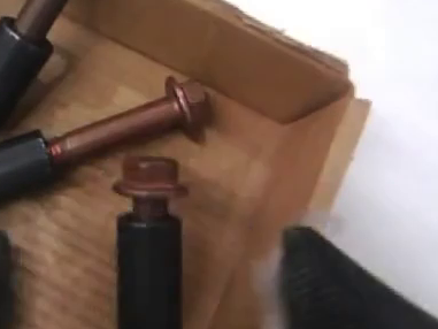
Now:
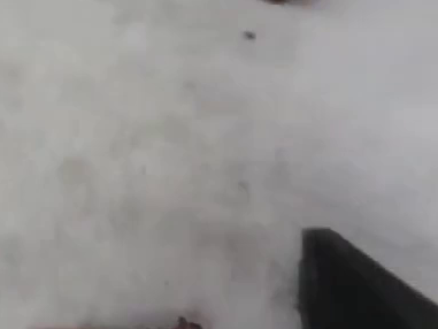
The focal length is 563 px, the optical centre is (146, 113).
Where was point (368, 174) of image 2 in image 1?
out of view
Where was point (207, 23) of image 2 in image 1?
out of view
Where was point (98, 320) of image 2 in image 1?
out of view
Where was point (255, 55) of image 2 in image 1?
out of view
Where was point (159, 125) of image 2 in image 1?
out of view
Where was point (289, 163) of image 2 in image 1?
out of view
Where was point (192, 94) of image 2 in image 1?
out of view
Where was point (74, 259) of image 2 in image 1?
out of view
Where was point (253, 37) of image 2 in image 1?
out of view
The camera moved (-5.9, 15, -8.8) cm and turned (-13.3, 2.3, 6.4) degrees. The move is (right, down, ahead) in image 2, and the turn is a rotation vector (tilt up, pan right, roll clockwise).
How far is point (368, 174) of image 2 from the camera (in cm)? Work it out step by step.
Same point in image 1: out of view, so can't triangulate
Estimated depth: about 26.1 cm
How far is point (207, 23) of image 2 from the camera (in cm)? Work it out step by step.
Same point in image 1: out of view, so can't triangulate
Estimated depth: about 25.7 cm
